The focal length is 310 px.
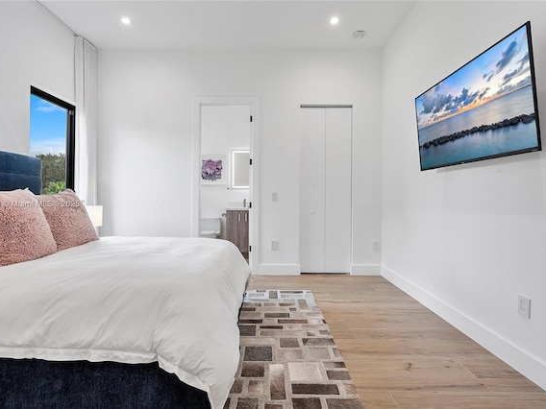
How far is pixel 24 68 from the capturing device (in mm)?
2907

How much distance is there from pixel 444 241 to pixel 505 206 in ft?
2.46

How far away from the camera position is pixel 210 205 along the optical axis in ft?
19.8

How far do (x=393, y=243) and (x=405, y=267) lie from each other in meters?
0.39

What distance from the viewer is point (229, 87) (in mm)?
4094

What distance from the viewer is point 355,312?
2.79 m

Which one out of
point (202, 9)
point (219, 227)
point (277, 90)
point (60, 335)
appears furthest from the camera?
point (219, 227)

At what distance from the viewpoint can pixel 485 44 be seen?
2.22 m

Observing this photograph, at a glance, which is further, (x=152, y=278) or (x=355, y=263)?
(x=355, y=263)

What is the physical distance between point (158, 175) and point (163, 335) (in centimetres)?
322

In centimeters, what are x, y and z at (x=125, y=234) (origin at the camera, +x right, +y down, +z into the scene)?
(-199, 41, 411)

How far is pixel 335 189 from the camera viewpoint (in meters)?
4.21

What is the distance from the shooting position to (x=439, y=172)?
2.77 metres

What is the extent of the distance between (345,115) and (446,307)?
2.64 metres

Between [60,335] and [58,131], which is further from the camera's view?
[58,131]

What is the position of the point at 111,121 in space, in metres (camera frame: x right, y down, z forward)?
(-2.16, -1.11, 4.07)

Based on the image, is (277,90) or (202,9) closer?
(202,9)

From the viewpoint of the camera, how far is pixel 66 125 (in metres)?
3.73

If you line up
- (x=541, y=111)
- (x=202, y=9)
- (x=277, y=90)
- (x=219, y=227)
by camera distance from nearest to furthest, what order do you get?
(x=541, y=111)
(x=202, y=9)
(x=277, y=90)
(x=219, y=227)

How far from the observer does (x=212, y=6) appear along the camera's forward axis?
3173mm

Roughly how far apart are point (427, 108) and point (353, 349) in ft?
6.87

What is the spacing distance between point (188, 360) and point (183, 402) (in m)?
0.24

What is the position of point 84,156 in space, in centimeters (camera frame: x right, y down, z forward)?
(-236, -61, 379)
